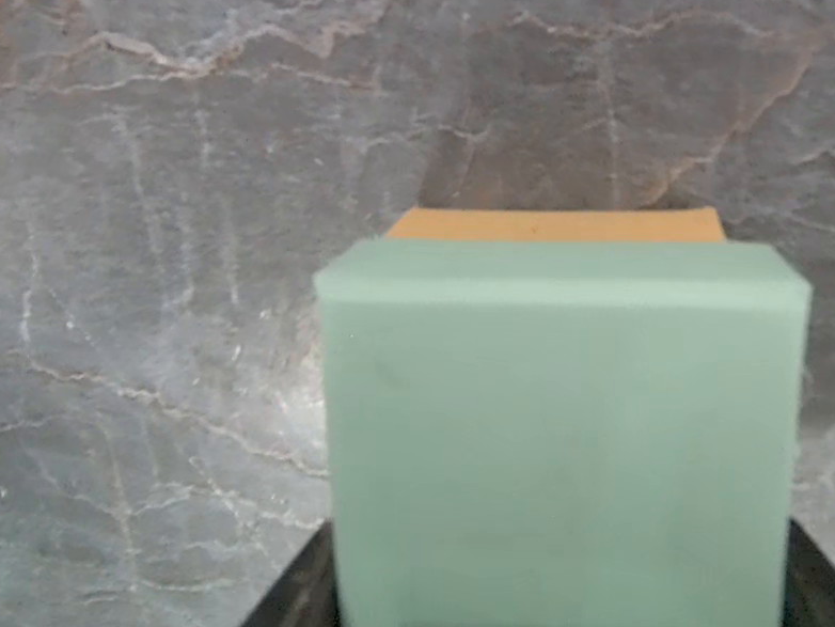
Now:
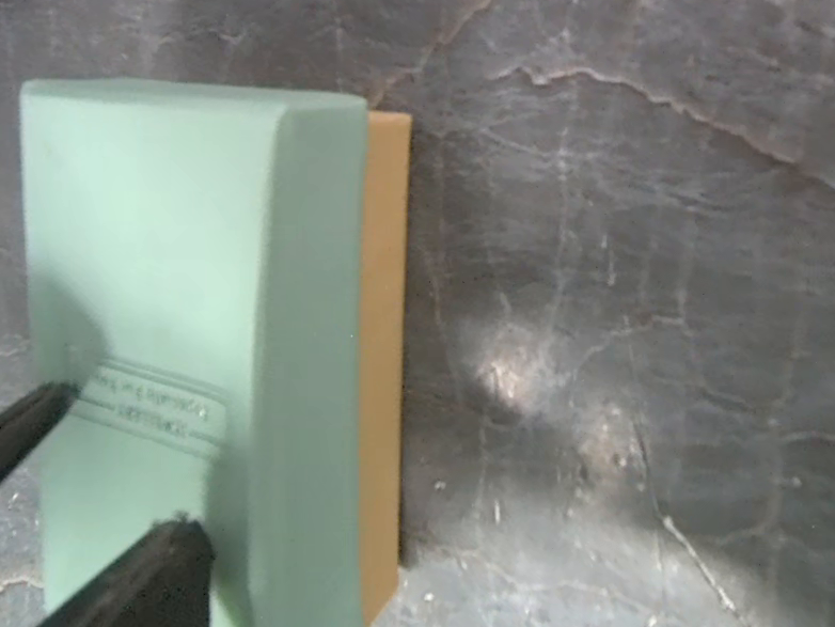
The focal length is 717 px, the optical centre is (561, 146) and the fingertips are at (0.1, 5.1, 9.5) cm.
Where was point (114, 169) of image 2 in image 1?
[498, 385]
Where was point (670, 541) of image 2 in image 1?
out of view
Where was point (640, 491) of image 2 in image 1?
out of view
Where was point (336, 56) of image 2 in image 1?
[610, 149]
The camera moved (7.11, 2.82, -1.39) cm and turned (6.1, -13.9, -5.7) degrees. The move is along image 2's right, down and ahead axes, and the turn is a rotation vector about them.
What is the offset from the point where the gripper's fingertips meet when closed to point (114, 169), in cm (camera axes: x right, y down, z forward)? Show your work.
Match in image 1: (498, 385)
Lens distortion: small
With the camera's turn undone = (498, 385) rotated by (-6.1, 13.9, 5.7) degrees = (645, 476)
Disparity in x = 645 - 114 = 531 px
Pixels from centre = 645 - 561 = 84 px
Depth = (focal length * move right - pixels from centre * move ahead) / disparity = (717 * 7.11 - 84 * (-1.39)) / 531 = (5097.87 - (-116.76)) / 531 = 5214.63 / 531 = 9.8 cm
Right of the camera = (x - centre x) * depth / focal length = (114 - 561) * 9.8 / 717 = -6.1 cm
Down from the camera = (y - centre y) * depth / focal length = (169 - 146) * 9.8 / 717 = 0.3 cm
Offset = (right, down, depth) - fingertips = (-6.1, 0.3, 9.8) - (0.1, 5.1, 9.5) = (-6.2, -4.8, 0.3) cm
Between the fingers? no
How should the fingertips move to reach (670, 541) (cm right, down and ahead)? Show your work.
Match in image 1: out of view, so can't triangulate
Depth: about 10.8 cm
Right of the camera: about 1.6 cm
Down from the camera: about 5.5 cm
Offset = (right, down, depth) - fingertips = (1.6, 5.5, 10.8) - (0.1, 5.1, 9.5) = (1.5, 0.4, 1.3) cm
Between the fingers? maybe
